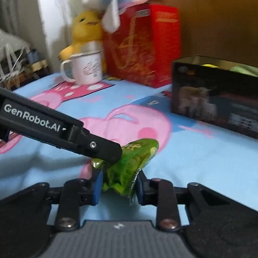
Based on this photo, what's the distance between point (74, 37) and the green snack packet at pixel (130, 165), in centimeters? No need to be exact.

Roughly 50 cm.

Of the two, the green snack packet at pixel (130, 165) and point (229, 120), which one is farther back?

Point (229, 120) is further away.

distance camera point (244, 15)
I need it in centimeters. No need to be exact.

Maybe 26 cm.

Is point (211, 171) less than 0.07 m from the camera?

No.

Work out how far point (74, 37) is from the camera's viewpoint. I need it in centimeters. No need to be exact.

Somewhere near 47 cm.

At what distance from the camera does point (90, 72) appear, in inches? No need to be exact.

About 17 in from the camera.

